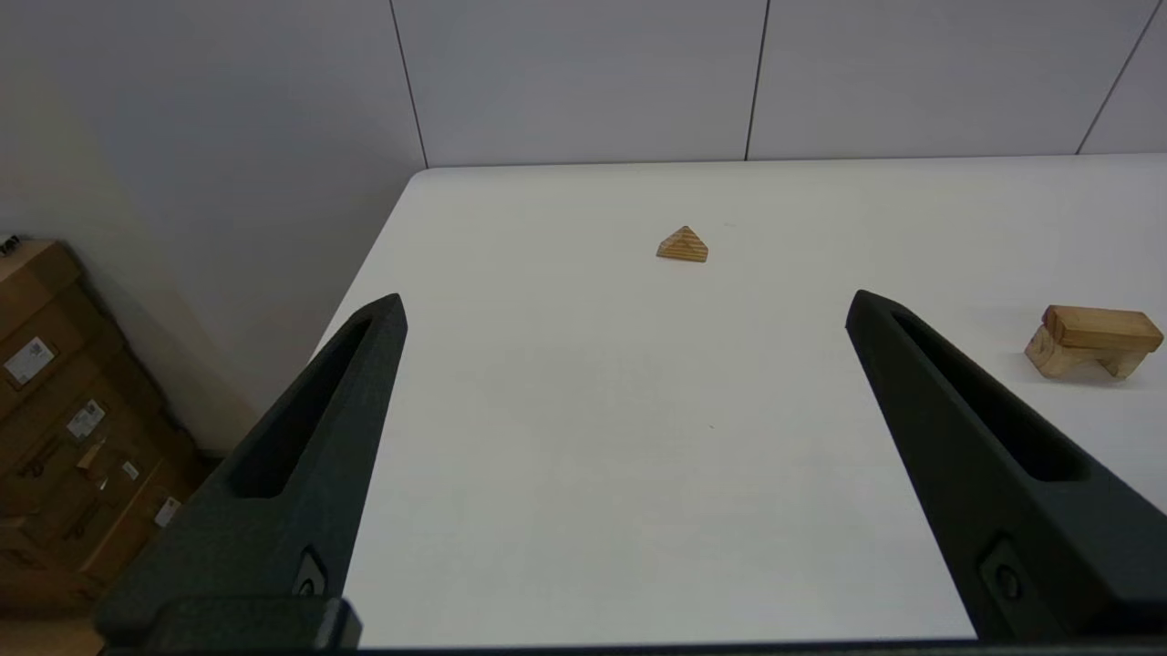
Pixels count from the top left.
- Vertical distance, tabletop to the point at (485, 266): 0.0 cm
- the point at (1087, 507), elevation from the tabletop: 25.8 cm
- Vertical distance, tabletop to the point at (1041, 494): 25.8 cm
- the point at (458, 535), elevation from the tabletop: 0.0 cm
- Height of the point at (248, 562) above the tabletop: 25.9 cm
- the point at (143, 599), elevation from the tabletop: 26.0 cm
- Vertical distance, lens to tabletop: 31.9 cm
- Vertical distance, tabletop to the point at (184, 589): 25.9 cm
